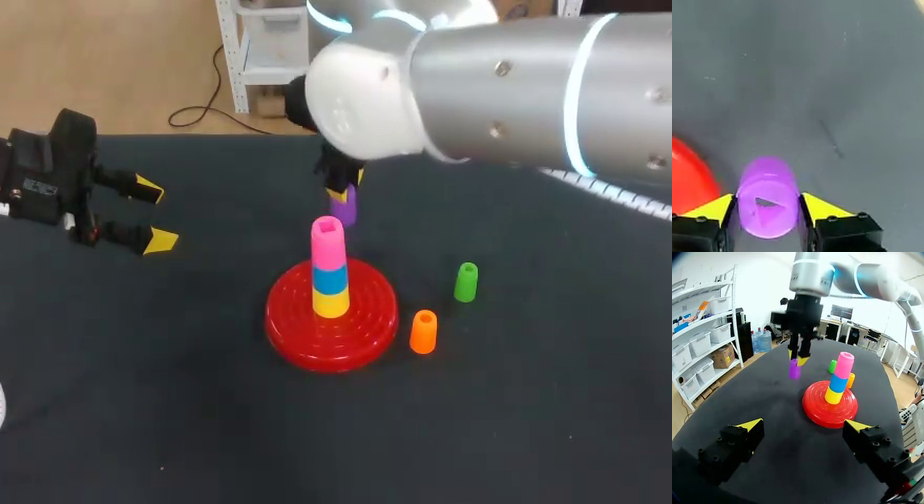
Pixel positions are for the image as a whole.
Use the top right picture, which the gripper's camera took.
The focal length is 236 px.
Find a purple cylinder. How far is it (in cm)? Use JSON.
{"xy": [767, 196], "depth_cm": 10.6}
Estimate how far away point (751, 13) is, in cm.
21.8
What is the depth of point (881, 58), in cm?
22.5
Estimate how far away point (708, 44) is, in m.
0.21
